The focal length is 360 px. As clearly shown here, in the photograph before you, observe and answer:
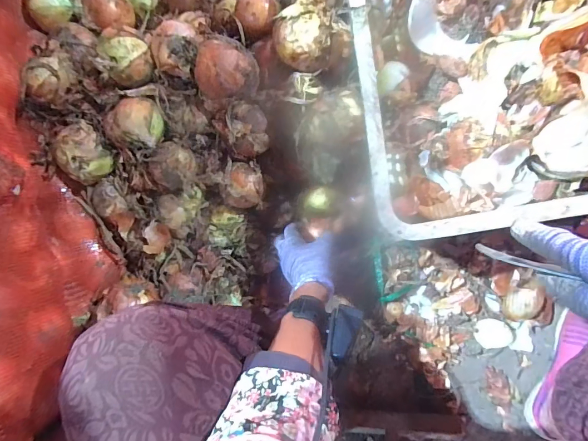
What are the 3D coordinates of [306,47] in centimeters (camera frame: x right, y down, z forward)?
(1.6, -22.3, 46.6)

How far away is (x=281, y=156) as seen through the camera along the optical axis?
566 mm

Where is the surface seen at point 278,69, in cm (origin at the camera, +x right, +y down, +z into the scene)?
(-2.3, -22.2, 53.1)

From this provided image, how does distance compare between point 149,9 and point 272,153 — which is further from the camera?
point 149,9

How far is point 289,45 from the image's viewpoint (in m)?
0.469

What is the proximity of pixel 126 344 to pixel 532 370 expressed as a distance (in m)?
0.615

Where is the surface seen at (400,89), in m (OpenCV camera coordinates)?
(0.154, -0.188, 0.513)

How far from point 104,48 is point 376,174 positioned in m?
0.401

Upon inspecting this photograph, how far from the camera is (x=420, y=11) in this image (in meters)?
0.516

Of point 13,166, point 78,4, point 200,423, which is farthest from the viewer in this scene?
point 78,4

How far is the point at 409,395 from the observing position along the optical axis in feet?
2.031

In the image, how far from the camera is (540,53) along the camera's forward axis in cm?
43.7

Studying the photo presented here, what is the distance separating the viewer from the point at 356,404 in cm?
62.2

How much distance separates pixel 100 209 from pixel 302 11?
42.6 centimetres

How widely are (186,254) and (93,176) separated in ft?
0.608

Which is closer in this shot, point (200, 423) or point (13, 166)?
point (200, 423)

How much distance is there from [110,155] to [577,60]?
2.112 ft

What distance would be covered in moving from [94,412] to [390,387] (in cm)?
51.1

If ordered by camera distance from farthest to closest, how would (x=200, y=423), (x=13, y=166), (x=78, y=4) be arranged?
1. (x=78, y=4)
2. (x=13, y=166)
3. (x=200, y=423)

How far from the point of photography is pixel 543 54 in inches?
17.17

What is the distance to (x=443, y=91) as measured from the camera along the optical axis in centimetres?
50.6

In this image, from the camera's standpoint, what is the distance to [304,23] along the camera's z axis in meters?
0.464
